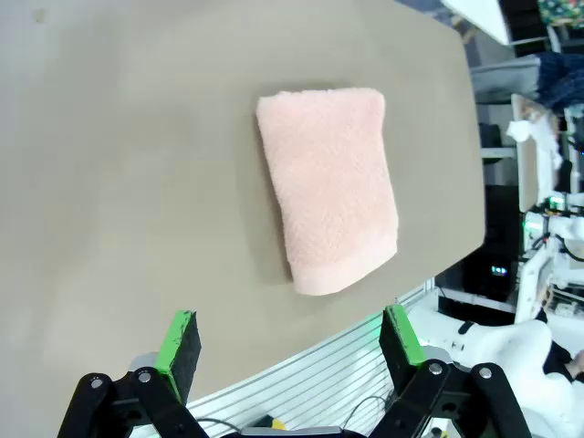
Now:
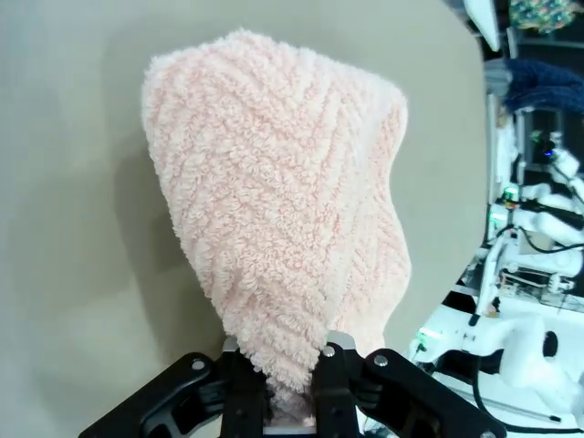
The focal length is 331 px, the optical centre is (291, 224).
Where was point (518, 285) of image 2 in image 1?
[576, 304]
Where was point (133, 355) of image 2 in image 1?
[14, 253]
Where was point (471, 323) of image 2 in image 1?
[461, 331]
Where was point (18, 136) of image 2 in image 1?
out of view
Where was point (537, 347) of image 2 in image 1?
[536, 361]
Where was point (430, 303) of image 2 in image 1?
[369, 295]
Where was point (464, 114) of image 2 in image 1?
[417, 100]
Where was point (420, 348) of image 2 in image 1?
hidden
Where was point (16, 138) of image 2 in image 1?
out of view
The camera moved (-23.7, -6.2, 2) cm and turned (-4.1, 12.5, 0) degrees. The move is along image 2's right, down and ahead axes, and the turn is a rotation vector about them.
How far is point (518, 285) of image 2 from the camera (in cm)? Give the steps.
In image 1: (576, 304)
Lens distortion: too large to triangulate
Depth ≈ 397.9 cm
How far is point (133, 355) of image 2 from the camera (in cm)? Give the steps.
In image 1: (14, 253)
Lens distortion: too large to triangulate
Depth ≈ 16.5 cm
